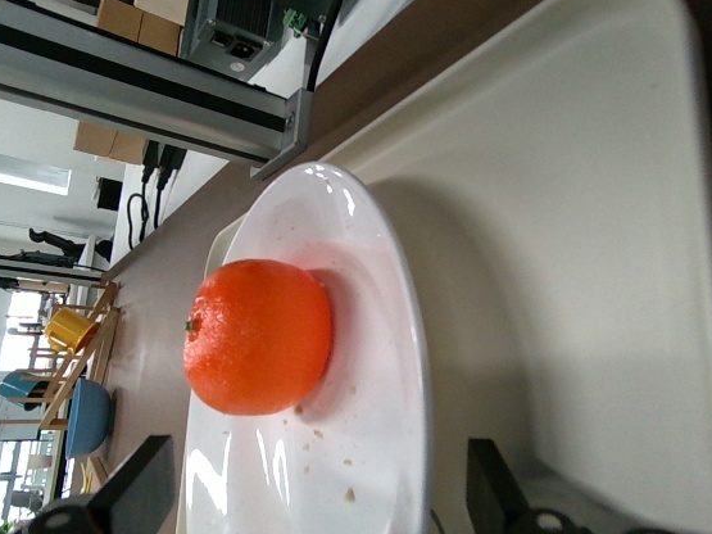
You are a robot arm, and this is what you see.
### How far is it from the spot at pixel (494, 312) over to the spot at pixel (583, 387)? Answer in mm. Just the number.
37

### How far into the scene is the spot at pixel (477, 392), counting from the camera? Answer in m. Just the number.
0.159

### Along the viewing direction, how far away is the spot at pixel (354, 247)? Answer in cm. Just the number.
21.4

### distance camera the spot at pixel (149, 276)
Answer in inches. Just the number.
28.1

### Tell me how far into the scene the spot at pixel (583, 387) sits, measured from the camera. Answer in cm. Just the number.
13.0

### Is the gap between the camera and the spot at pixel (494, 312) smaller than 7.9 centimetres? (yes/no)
No

